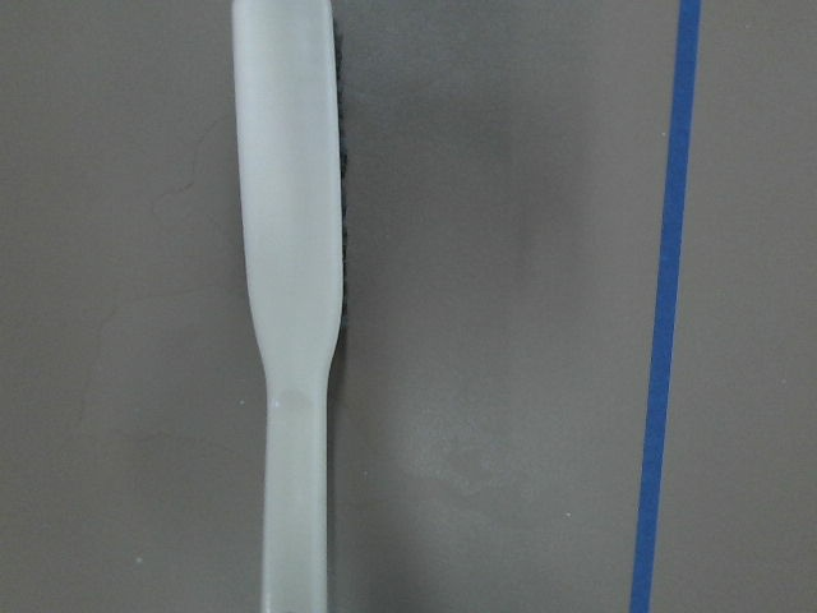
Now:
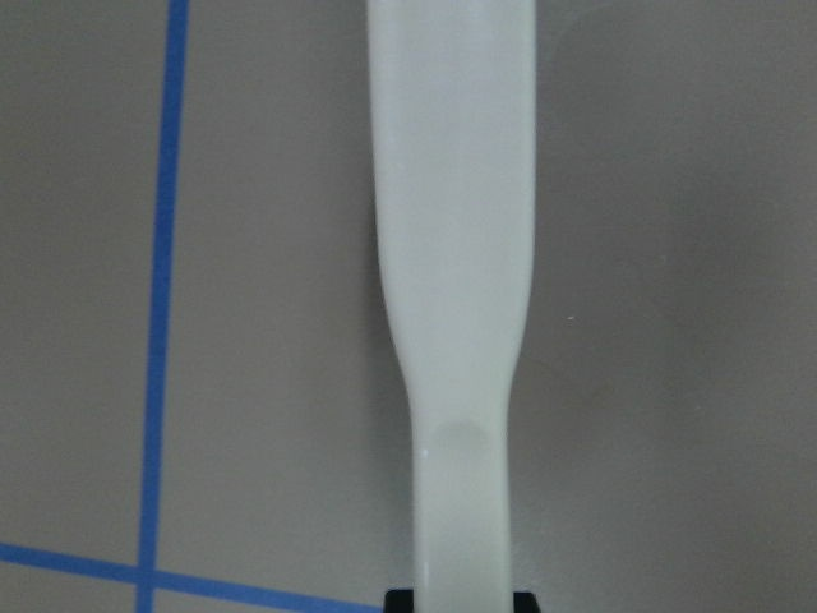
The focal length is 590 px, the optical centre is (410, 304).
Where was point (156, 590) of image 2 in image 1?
out of view
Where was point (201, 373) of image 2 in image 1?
out of view
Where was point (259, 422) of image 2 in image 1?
out of view
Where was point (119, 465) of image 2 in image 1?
out of view
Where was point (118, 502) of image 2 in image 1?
out of view
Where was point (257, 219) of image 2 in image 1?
out of view
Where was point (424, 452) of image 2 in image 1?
moved
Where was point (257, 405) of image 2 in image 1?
out of view
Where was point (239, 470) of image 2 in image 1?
out of view
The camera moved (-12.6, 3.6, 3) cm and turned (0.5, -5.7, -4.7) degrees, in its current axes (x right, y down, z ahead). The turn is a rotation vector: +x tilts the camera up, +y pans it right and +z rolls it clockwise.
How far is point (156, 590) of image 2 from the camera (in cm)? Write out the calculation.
Same point in image 1: out of view, so can't triangulate
Estimated depth ≈ 30.5 cm
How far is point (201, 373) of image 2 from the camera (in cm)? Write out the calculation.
Same point in image 1: out of view, so can't triangulate
Estimated depth ≈ 29.1 cm
